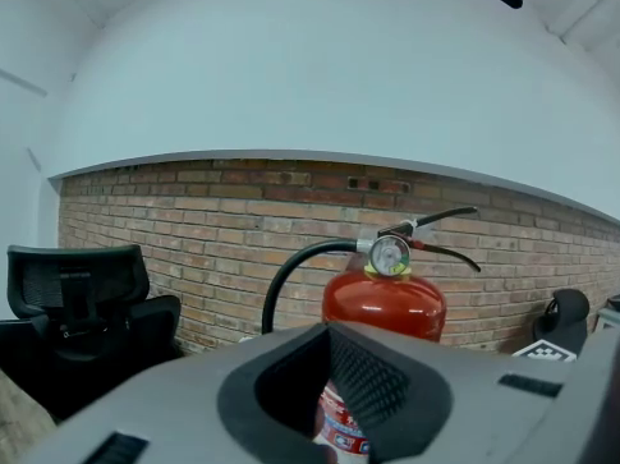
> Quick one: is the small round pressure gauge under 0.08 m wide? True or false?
True.
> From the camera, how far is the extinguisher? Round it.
0.16 m.
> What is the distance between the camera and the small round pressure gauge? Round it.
0.17 m.
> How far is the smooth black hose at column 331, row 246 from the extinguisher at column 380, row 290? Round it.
0.07 m.
